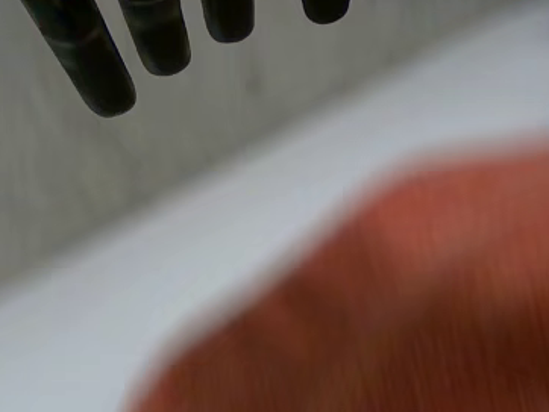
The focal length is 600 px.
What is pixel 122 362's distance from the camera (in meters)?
0.462

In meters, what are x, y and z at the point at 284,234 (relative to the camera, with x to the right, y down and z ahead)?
(0.011, 0.029, 0.606)

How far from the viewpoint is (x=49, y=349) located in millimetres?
550

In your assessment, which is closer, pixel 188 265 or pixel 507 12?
pixel 188 265

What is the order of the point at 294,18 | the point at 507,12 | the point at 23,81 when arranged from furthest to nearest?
1. the point at 507,12
2. the point at 294,18
3. the point at 23,81

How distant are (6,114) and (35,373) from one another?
23.5cm

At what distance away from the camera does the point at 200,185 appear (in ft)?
2.159

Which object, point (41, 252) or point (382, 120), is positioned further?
point (382, 120)

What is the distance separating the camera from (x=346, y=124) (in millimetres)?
741

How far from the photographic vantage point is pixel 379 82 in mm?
762

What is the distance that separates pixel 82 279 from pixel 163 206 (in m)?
0.107

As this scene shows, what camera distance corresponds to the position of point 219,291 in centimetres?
53.0

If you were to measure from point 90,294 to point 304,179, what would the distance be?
0.270 meters

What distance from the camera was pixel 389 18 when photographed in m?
0.764

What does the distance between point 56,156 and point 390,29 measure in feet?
1.418

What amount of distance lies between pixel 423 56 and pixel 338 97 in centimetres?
15.0

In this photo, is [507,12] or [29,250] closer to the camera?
[29,250]

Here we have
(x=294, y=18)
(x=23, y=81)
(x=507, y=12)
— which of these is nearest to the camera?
(x=23, y=81)

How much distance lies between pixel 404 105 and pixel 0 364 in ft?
1.798

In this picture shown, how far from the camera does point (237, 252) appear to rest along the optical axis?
607 mm

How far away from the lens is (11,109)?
1.886ft

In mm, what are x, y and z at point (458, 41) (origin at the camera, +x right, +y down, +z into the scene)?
(256, -229, 821)

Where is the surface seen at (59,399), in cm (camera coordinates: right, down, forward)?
(-15.5, 14.1, 44.3)
